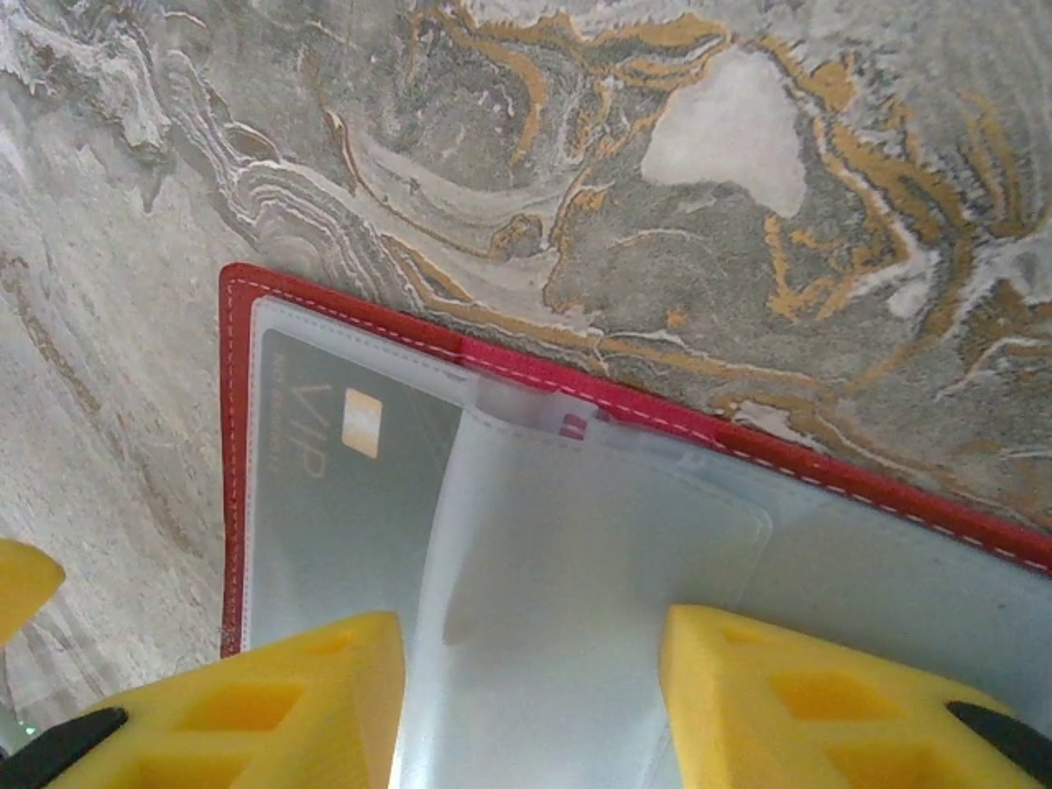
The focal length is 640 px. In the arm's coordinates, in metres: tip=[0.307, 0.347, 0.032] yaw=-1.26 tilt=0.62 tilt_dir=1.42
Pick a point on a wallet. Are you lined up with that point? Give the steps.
Wallet: at (513, 500)
Spot straight below the gripper: (572, 605)
Gap right in the image ~ -0.009 m
Gap up in the image ~ 0.017 m
Image right, in the arm's axes = (cos(yaw), sin(yaw)) = (cos(-1.26), sin(-1.26)) = (0.306, -0.952)
Image up, in the arm's axes = (-sin(yaw), cos(yaw)) = (0.952, 0.306)
Move = gap right * image right + gap up * image up = -0.009 * (0.306, -0.952) + 0.017 * (0.952, 0.306) = (0.013, 0.014) m
Goal = tip + move = (0.307, 0.347) + (0.013, 0.014) = (0.320, 0.361) m
Length of the move = sqrt(0.013**2 + 0.014**2) = 0.019 m
Lined up (within 0.02 m)? 0.019 < 0.02, so yes
